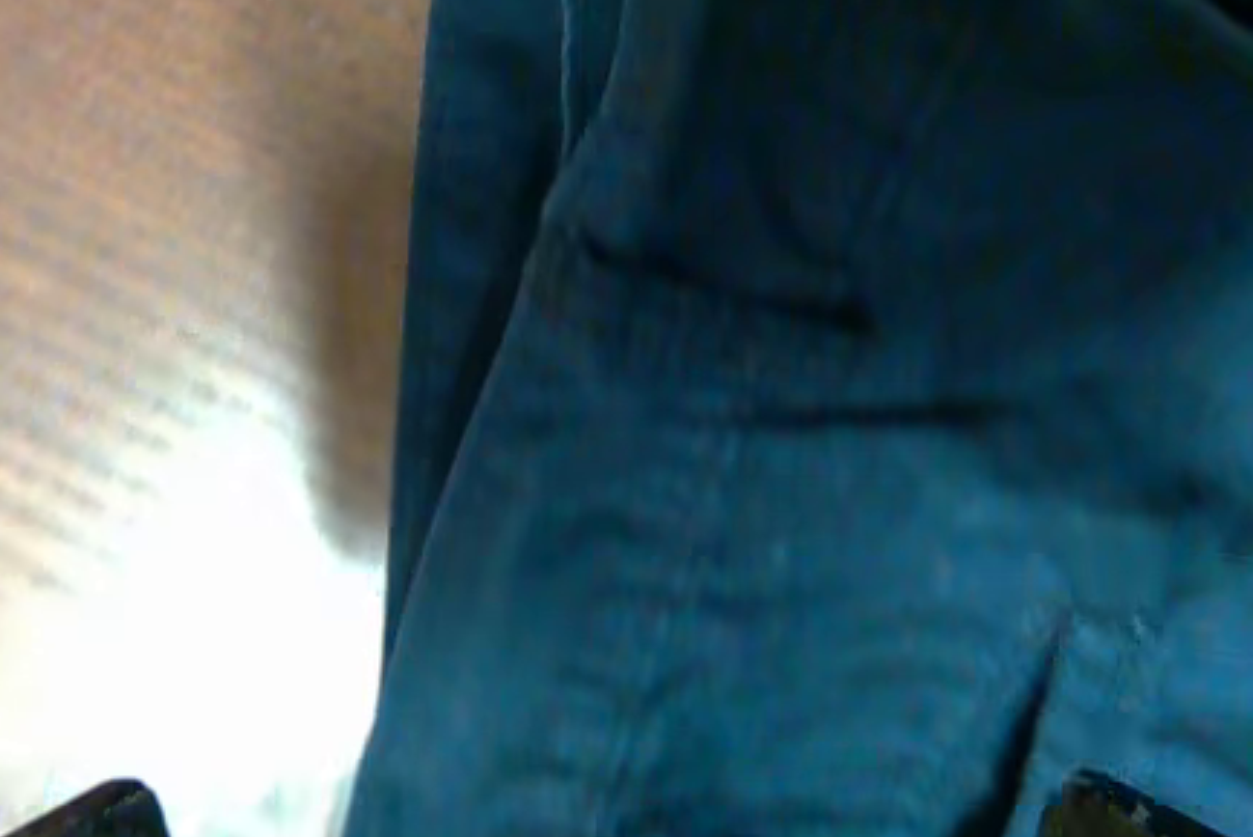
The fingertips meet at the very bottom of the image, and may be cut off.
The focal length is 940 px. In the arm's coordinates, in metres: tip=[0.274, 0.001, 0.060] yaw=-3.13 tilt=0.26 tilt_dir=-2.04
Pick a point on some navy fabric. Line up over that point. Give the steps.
Navy fabric: at (962, 467)
Where the gripper would land: (549, 593)
Offset right in the picture ~ 0.074 m
Offset up in the picture ~ 0.021 m
Picture right, in the arm's axes = (cos(yaw), sin(yaw)) = (cos(-3.13), sin(-3.13)) = (-1.000, -0.012)
Picture up, in the arm's axes = (-sin(yaw), cos(yaw)) = (0.012, -1.000)
Move = offset right * picture right + offset up * picture up = 0.074 * (-1.000, -0.012) + 0.021 * (0.012, -1.000) = (-0.074, -0.022) m
Target = tip + move = (0.274, 0.001) + (-0.074, -0.022) = (0.200, -0.021) m
Distance to move = sqrt((-0.074)**2 + (-0.022)**2) = 0.077 m
Lined up already (within 0.02 m)? 0.077 >= 0.02, so no
